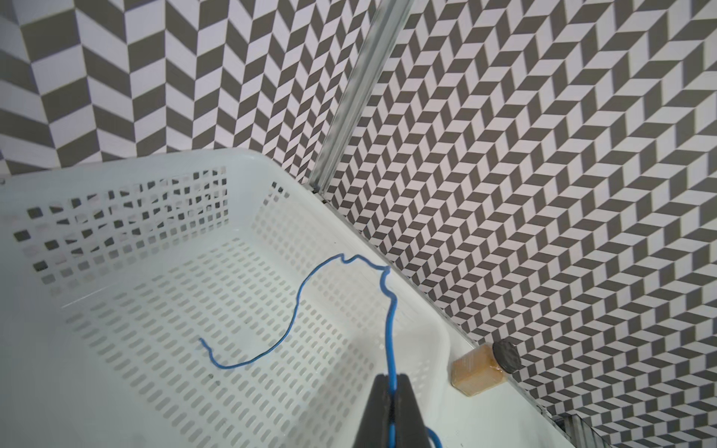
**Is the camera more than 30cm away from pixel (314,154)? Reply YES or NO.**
YES

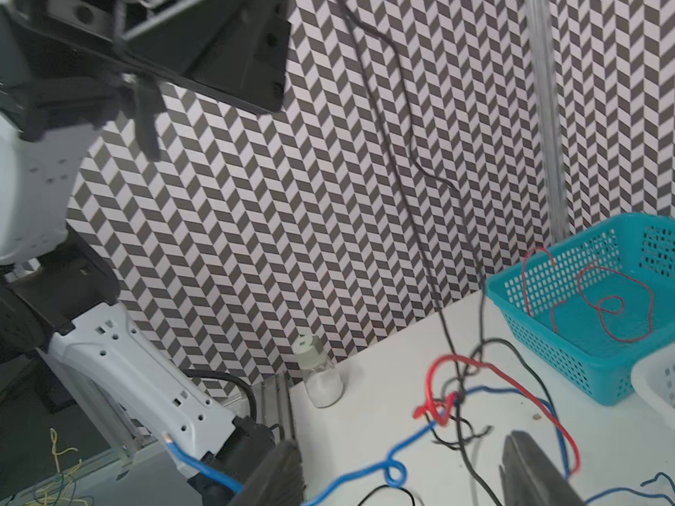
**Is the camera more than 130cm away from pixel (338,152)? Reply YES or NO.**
NO

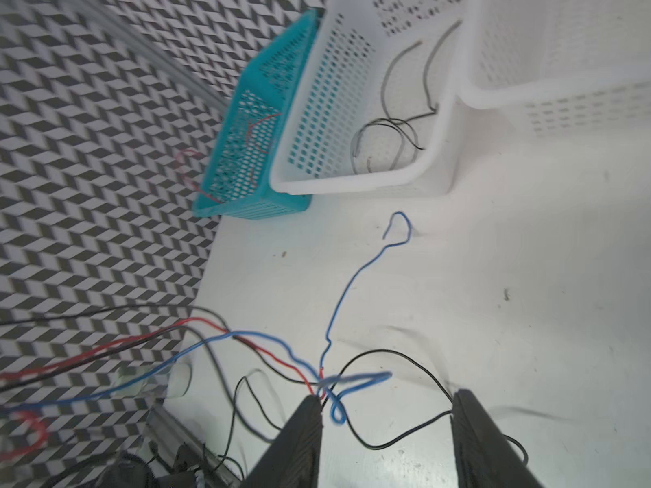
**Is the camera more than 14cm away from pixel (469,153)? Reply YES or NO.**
YES

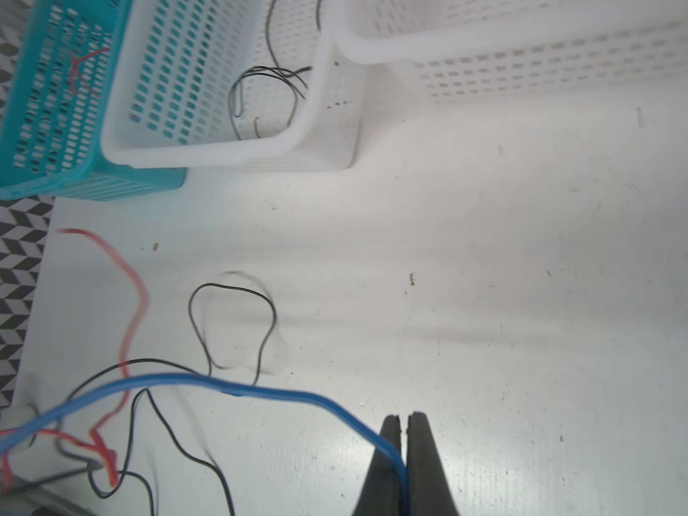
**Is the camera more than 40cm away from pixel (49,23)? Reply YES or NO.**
YES

